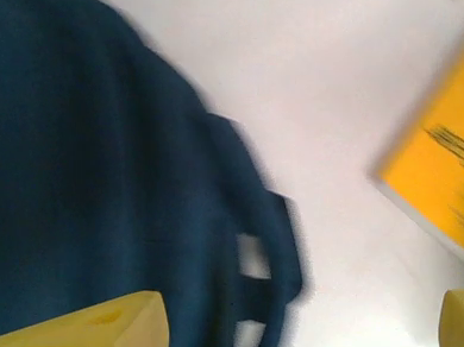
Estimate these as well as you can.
Is a right pan the correct fix for the bag seen at (79, 180) being off-centre? No
With 12 o'clock as straight ahead, which is closer to the direction of the bag seen at (79, 180) for a viewer in front of the camera looking back at it: 3 o'clock or 9 o'clock? 3 o'clock
